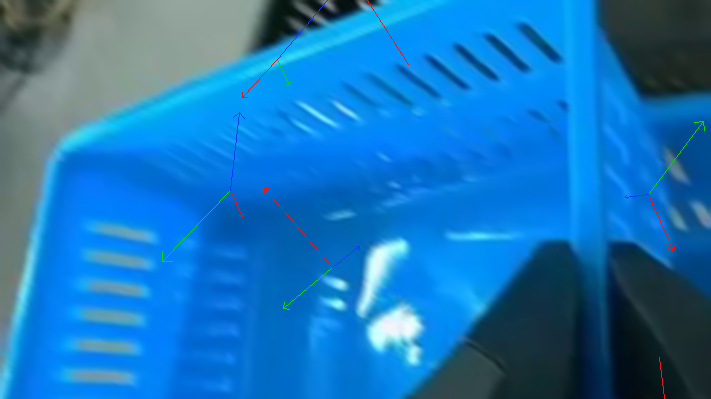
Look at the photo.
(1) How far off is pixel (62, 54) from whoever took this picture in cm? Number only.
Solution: 266.4
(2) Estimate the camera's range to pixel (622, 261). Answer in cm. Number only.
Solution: 9.3
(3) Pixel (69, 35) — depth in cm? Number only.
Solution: 268.3
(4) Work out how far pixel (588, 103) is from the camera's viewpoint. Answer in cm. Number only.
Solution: 10.5
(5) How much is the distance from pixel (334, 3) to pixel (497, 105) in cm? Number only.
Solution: 13.5
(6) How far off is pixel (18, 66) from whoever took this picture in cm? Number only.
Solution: 281.5
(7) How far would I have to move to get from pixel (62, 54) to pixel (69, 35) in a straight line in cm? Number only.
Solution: 7.0
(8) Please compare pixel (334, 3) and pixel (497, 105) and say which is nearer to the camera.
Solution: pixel (497, 105)
